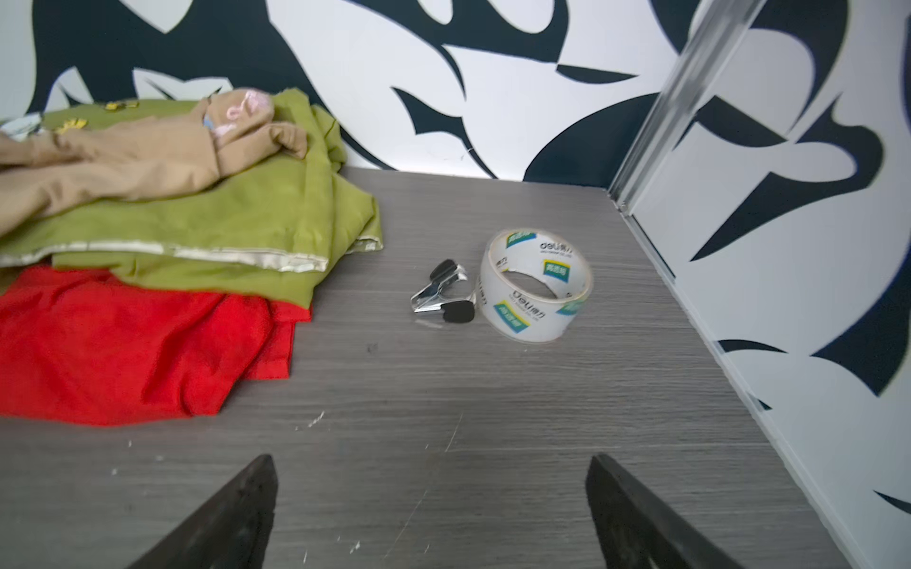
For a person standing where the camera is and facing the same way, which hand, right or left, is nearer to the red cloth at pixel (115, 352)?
Left
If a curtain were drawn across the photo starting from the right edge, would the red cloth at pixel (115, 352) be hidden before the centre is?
No
